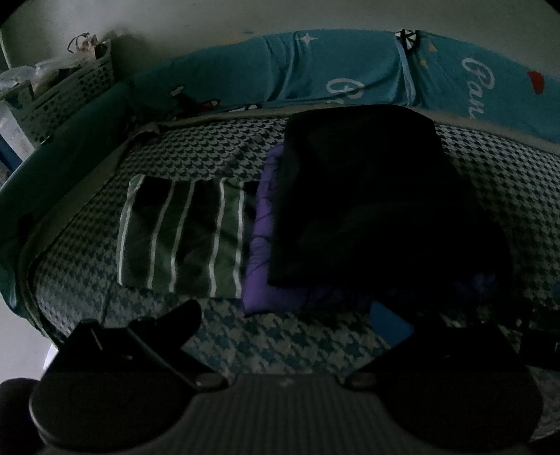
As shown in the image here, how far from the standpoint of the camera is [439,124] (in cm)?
40.8

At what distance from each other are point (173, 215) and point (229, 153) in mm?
173

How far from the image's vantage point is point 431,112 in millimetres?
418

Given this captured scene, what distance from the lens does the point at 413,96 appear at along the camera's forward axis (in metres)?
0.41

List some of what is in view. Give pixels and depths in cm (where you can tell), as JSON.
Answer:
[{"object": "folded black garment", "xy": [364, 196], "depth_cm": 23.6}, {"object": "teal bumper", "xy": [350, 70], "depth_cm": 43.4}, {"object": "lattice basket", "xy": [67, 95]}, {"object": "green striped garment", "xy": [182, 235], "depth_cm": 29.8}]

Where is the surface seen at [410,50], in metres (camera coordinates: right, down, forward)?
(0.246, -0.367, 0.365)

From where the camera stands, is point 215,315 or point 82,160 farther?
point 82,160

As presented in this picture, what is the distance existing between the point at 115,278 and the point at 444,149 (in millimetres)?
545

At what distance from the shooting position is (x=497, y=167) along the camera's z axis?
0.31m

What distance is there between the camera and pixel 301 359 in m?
0.21

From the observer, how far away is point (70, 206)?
409 millimetres

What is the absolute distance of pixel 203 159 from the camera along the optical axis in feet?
1.46

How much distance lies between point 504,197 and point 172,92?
0.75 meters

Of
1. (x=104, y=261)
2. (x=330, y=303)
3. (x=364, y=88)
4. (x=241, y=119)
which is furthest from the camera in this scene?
(x=241, y=119)

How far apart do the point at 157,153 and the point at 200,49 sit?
0.33 metres

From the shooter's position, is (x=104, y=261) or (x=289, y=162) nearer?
(x=289, y=162)

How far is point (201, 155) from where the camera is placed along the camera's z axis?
450mm

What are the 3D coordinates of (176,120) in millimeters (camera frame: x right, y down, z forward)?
(-283, -298, 573)
